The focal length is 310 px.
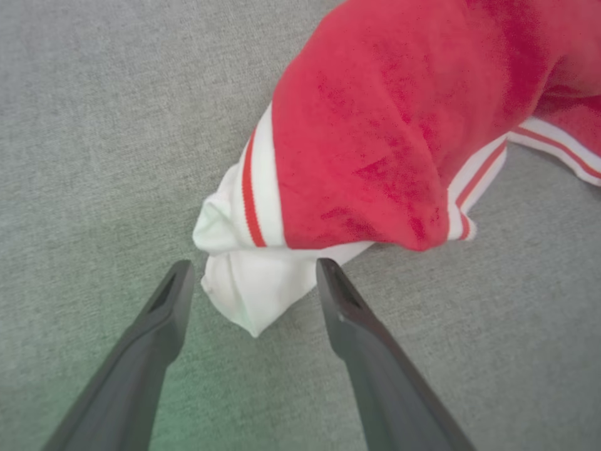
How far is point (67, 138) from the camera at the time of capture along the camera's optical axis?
0.420ft

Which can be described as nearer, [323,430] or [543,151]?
[323,430]

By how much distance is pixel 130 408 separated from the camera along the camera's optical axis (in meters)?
0.055

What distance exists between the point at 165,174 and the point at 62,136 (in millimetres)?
54

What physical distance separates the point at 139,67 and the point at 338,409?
0.181 metres

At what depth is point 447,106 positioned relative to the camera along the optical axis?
105mm

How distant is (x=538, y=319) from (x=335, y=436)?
10.0 centimetres

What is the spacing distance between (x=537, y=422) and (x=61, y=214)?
0.217 meters

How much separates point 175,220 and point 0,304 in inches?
3.06

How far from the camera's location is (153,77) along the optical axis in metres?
0.143

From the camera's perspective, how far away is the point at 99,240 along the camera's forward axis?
0.389 feet

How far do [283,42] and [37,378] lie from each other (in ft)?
0.618

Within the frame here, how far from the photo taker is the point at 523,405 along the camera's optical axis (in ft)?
0.447

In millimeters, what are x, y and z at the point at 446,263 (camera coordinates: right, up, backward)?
(62, -16, -141)

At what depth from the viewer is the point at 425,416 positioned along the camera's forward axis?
0.058 metres

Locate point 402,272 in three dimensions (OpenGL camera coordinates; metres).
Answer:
(0.043, -0.020, -0.137)

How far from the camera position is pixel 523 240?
0.493 ft

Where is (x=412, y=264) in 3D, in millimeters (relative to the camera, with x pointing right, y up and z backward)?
(47, -16, -139)

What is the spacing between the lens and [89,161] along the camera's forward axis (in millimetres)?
126
